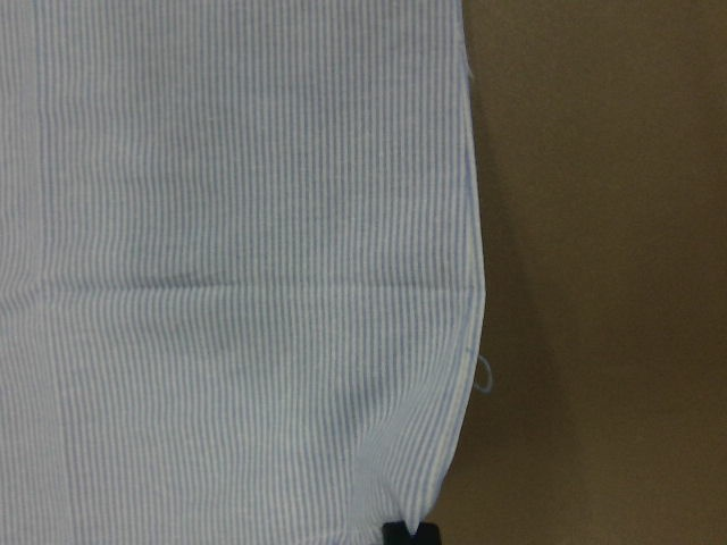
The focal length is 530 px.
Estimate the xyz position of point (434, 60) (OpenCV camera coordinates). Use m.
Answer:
(0.024, -0.073, 0.181)

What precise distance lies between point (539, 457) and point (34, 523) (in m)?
0.19

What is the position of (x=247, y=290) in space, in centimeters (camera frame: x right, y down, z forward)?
(-4.2, 0.7, 18.8)

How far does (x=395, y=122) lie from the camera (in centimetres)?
18.3

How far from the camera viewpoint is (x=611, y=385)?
7.16 inches

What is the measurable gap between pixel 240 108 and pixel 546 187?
0.364ft

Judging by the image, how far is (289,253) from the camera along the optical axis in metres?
0.19

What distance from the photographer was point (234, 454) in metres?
0.19

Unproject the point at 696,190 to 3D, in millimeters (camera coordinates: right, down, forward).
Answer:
(112, -27, 178)

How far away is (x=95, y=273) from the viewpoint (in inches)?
7.49

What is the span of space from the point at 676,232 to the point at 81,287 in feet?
0.69

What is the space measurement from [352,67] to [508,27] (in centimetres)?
5.5

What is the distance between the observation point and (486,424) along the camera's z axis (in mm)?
186

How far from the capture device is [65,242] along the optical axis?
0.627 feet

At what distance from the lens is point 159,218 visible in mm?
191

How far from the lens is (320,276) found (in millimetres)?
186

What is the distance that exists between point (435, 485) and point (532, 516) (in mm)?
60

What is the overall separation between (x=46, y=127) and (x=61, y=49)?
0.03 meters
